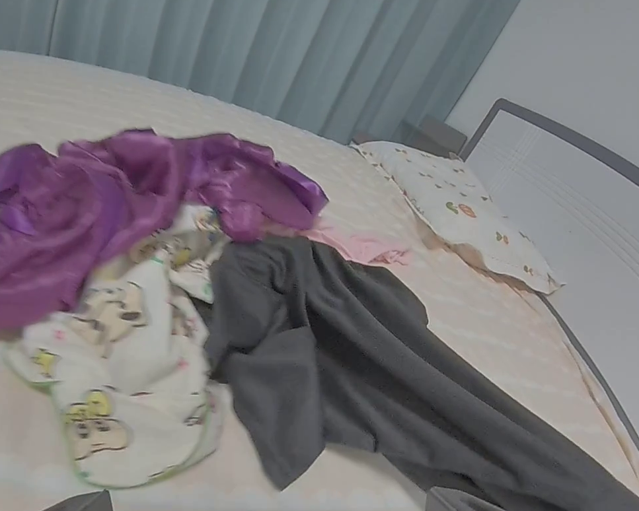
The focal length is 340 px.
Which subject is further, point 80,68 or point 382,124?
point 382,124

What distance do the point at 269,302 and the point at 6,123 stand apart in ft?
1.747

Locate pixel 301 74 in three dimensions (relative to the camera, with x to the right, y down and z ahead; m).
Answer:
(-0.056, -0.759, 1.395)

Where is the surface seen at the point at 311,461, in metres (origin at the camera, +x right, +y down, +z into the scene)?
(-0.002, 0.135, 0.201)

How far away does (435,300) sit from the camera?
1.742ft

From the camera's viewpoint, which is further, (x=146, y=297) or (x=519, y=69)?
(x=519, y=69)

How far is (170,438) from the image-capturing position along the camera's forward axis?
16.6 centimetres

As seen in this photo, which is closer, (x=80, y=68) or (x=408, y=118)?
(x=80, y=68)

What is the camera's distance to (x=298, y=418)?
0.212 meters

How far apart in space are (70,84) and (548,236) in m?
1.296

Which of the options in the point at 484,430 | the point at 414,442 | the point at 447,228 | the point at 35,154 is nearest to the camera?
the point at 484,430

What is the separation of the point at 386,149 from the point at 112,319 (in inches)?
43.47

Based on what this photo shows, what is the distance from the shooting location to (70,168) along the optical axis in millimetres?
242

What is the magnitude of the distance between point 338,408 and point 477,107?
1.546m

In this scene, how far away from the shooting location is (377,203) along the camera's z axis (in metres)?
0.805

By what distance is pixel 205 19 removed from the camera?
46.89 inches

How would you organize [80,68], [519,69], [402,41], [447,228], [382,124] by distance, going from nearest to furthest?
[447,228] → [80,68] → [519,69] → [402,41] → [382,124]

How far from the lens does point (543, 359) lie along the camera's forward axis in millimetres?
596

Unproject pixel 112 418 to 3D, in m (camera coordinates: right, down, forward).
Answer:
(-0.115, 0.089, 0.155)

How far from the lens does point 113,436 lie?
0.153 metres

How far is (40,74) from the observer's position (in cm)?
66.7

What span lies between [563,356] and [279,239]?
72.8 centimetres

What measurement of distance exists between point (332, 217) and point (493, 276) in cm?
46.9
